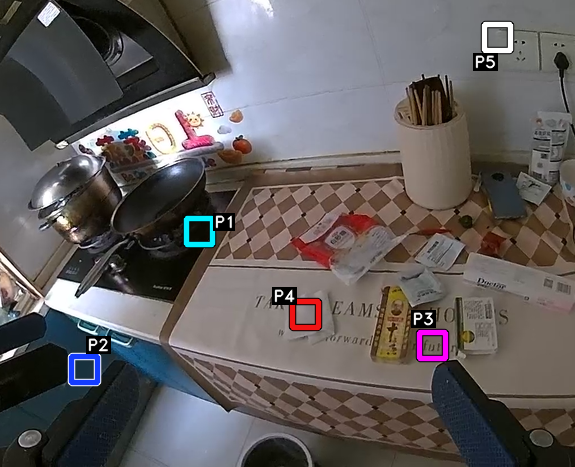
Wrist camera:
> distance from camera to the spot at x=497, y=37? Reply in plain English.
50.6 centimeters, roughly.
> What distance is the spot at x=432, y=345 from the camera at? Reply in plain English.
Roughly 49.2 centimeters.
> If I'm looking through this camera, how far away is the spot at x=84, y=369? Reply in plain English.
Its depth is about 115.9 centimeters.
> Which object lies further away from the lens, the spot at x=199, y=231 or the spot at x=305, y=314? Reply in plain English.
The spot at x=199, y=231 lies farther out.
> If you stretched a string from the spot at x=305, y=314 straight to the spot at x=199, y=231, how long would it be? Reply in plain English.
Best guess: 42.7 centimeters.
